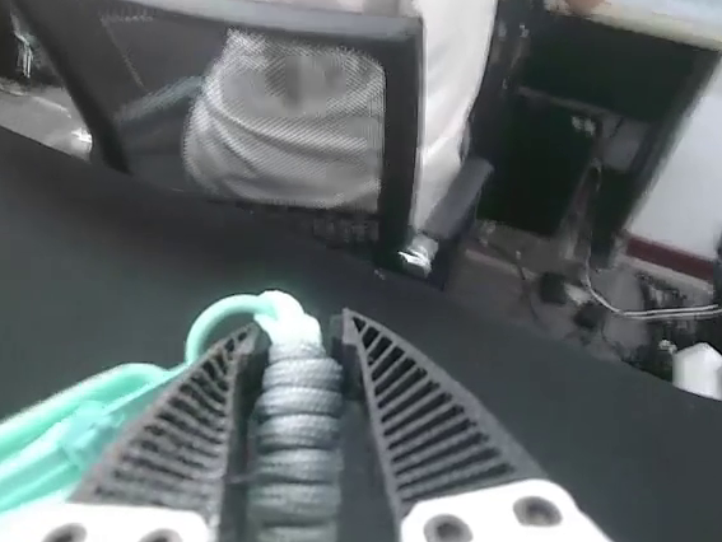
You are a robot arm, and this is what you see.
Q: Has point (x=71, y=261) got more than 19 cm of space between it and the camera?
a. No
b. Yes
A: b. Yes
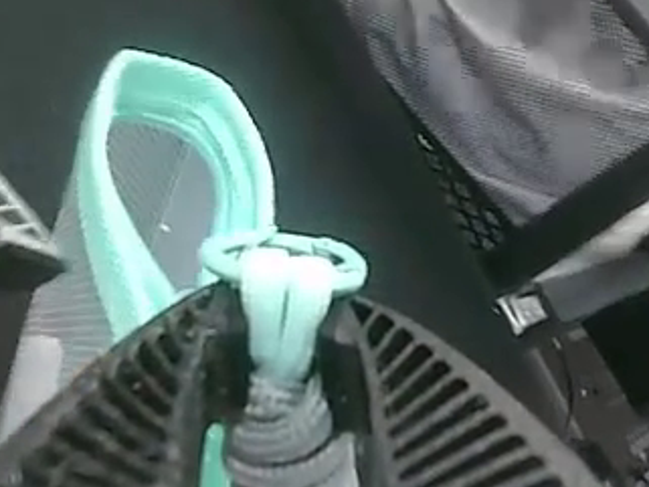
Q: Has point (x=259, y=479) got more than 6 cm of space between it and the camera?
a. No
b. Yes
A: b. Yes
